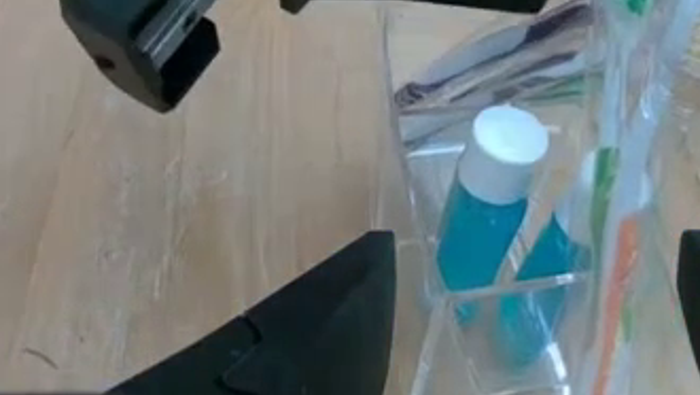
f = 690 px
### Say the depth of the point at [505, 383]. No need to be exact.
25 centimetres

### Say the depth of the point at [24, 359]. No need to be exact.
25 centimetres

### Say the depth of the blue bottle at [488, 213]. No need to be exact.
19 centimetres

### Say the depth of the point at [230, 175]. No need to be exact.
30 centimetres

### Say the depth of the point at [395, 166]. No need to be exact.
31 centimetres

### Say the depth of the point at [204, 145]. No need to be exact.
31 centimetres

